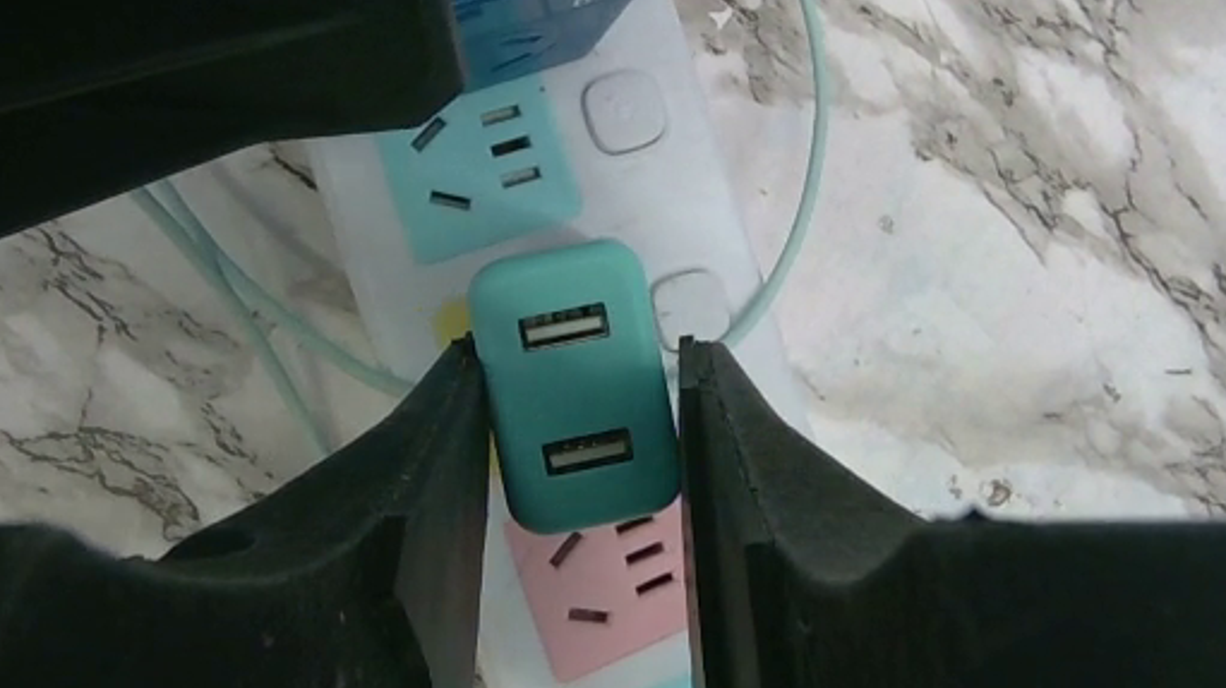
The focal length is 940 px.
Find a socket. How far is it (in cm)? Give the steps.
Location: (481, 176)
Endpoints: (394, 195), (562, 144)
Apparent size = sqrt((562 - 394)**2 + (195 - 144)**2) = 176 px
True size ~ 3.3 cm
Depth = focal length * true size / apparent size = 940 * 3.3 / 176 = 17.6 cm
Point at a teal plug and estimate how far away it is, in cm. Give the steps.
Location: (562, 320)
Endpoints: (549, 252), (603, 523)
Apparent size = sqrt((603 - 549)**2 + (523 - 252)**2) = 276 px
True size ~ 3.9 cm
Depth = focal length * true size / apparent size = 940 * 3.9 / 276 = 13.3 cm
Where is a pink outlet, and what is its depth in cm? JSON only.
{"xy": [603, 588], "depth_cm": 18.1}
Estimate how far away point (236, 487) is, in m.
0.193
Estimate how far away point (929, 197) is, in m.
0.240
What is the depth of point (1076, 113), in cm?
25.3
